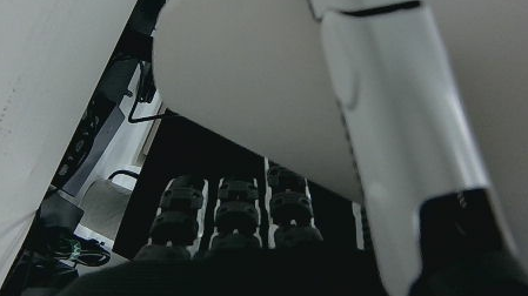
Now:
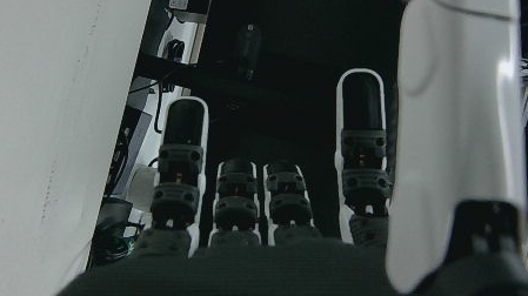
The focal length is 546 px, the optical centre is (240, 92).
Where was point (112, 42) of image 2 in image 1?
out of view
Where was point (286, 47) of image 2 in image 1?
hidden
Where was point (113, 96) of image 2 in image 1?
[97, 43]
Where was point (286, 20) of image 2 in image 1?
hidden
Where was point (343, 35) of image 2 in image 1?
hidden
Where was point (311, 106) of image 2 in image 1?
hidden
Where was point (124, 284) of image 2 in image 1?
on the gripper
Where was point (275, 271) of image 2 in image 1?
on the gripper
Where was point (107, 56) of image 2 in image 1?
out of view
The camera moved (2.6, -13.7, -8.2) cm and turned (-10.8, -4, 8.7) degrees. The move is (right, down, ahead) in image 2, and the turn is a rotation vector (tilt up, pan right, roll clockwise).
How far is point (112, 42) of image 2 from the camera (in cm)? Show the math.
Same point in image 1: out of view, so can't triangulate
Depth: about 58.6 cm
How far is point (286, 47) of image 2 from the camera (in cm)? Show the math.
Same point in image 1: hidden, so can't triangulate
Depth: about 79.5 cm
